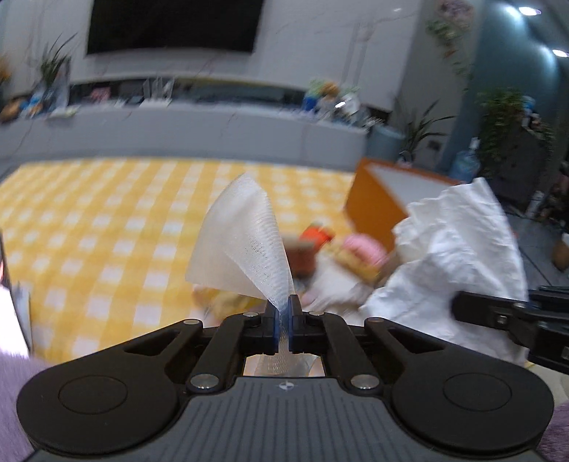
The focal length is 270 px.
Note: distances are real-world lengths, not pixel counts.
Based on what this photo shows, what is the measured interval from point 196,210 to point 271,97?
1.629 m

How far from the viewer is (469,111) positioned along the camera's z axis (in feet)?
6.453

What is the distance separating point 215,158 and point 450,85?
6.797 feet

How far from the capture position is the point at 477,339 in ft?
0.425

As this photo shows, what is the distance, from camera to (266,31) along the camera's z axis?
1.471 m

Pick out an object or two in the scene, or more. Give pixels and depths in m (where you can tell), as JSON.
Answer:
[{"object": "yellow cloth", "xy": [102, 220], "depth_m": 0.375}, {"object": "sharp gauze", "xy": [245, 245]}]

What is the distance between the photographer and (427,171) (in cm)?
235.4

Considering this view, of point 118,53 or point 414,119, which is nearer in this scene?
point 118,53

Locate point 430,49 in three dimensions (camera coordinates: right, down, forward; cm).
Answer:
(119.0, -149.9, 163.2)

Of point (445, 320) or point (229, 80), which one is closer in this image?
point (445, 320)

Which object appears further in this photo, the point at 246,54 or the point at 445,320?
the point at 246,54

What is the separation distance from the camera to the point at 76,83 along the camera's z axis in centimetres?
135.3

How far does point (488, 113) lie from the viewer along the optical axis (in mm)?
1935

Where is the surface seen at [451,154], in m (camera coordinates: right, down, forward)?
(1.650, -0.768, 2.254)

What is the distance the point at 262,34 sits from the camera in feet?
4.857

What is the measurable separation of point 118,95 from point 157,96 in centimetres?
33.9

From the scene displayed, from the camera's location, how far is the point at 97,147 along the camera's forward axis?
1463mm

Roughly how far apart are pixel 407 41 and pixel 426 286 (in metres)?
2.270
